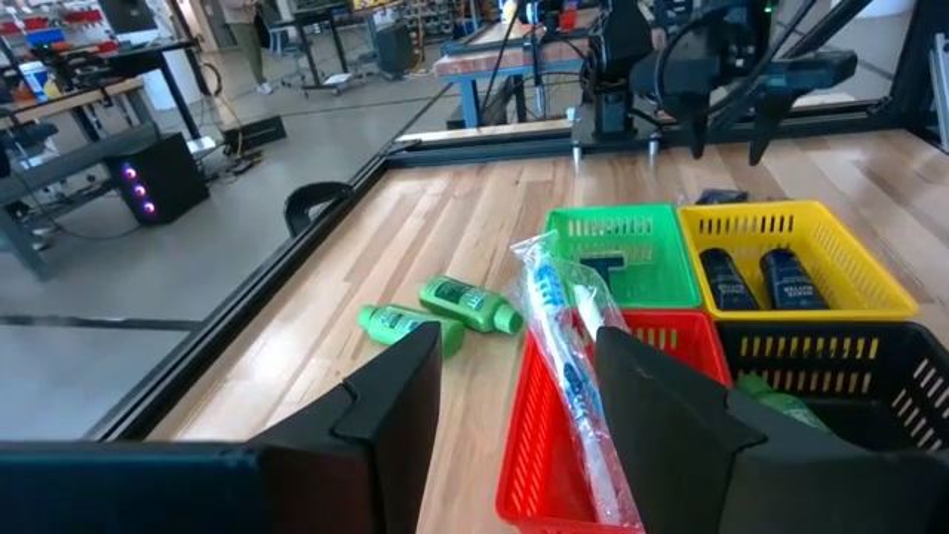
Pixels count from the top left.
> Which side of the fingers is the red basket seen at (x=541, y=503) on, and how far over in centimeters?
right by 2.5 centimeters
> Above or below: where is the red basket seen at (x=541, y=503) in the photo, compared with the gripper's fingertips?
below
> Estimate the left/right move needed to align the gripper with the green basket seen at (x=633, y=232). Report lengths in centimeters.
right by 13.4 centimeters
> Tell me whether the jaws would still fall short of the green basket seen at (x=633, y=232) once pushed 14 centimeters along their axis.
yes
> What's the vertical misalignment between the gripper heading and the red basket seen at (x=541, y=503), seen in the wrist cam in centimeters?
down by 15.7 centimeters
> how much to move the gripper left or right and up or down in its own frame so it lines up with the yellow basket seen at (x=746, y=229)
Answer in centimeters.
right by 22.2 centimeters; down by 5.2 centimeters
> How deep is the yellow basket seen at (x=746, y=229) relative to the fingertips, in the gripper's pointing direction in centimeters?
30.6 centimeters
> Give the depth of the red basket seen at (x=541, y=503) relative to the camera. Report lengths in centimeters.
26.6 centimeters
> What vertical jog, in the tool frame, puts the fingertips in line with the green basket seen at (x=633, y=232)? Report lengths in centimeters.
down by 6.3 centimeters
